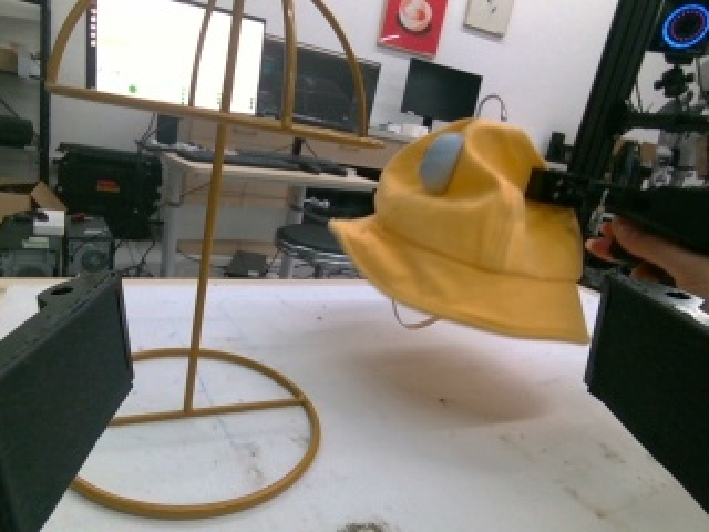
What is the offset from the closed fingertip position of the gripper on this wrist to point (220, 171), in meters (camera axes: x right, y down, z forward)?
(-0.070, -0.057, 0.135)

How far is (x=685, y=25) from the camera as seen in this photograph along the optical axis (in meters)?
1.239

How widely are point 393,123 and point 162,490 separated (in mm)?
3520

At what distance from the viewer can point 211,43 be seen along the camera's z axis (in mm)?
1691

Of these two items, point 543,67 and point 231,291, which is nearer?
point 231,291

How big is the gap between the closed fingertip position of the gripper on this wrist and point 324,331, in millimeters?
349

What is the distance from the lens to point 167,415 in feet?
0.923

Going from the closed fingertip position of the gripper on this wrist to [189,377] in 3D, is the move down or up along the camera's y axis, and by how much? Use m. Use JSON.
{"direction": "down", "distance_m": 0.059}

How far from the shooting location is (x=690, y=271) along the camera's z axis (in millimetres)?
324

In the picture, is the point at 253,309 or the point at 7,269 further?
the point at 7,269

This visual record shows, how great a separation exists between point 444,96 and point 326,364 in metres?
3.420

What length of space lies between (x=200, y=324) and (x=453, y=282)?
6.52 inches

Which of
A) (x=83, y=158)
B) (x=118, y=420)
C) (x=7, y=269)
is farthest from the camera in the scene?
(x=83, y=158)

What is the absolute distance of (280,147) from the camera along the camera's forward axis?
2.732 m

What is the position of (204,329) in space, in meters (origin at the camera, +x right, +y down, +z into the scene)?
(-0.131, 0.055, 0.410)

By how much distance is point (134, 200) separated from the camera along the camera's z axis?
2.624m

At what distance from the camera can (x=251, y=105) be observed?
184.7cm

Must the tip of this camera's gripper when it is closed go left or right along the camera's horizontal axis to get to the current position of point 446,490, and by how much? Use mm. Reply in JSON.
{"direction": "right", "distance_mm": 52}

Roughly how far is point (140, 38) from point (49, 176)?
5.028 ft

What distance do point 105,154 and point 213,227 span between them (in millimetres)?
2705

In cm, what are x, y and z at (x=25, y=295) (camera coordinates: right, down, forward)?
(-29.4, 2.7, 40.3)

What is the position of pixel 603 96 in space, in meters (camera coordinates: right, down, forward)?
(0.700, -0.479, 1.419)

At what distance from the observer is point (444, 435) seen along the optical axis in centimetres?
33.0

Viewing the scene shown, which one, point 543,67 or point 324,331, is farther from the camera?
point 543,67

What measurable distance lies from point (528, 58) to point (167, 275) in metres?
3.168

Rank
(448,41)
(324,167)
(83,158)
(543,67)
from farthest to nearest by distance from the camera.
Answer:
(543,67)
(448,41)
(83,158)
(324,167)

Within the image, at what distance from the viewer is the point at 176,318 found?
421 millimetres
